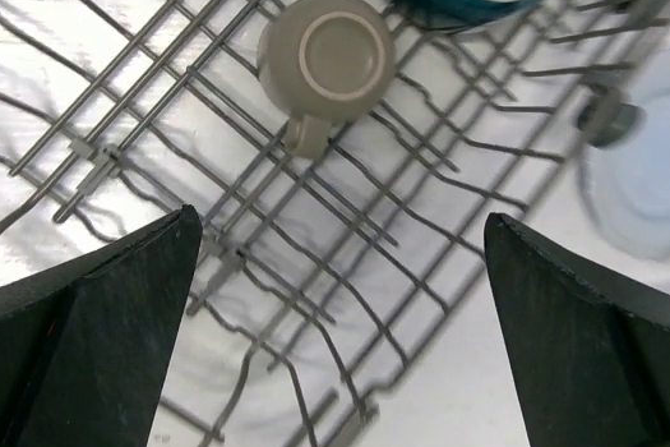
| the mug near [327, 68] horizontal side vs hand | left |
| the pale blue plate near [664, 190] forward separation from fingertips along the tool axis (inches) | 5 |
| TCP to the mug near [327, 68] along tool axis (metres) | 0.09 |
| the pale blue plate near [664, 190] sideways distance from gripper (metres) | right: 0.22 |
